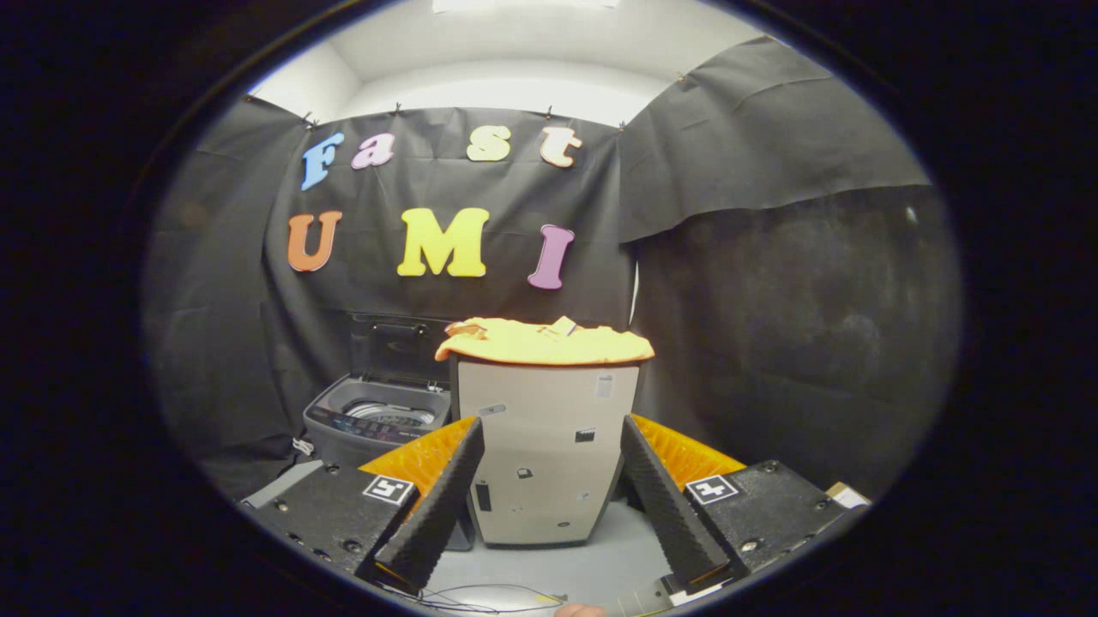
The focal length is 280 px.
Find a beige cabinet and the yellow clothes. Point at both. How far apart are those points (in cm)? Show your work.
Beige cabinet: at (550, 446), depth: about 52.6 cm
Yellow clothes: at (545, 342), depth: about 55.4 cm
Gap across the image: about 26.2 cm
Depth gap = 55.4 - 52.6 = 2.8 cm
Distance = sqrt(gap across the image^2 + depth gap^2) = sqrt(26.2^2 + 2.8^2) = 26.3 cm
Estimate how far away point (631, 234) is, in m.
1.004
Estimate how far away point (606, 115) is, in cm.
103.6
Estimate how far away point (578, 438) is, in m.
0.532
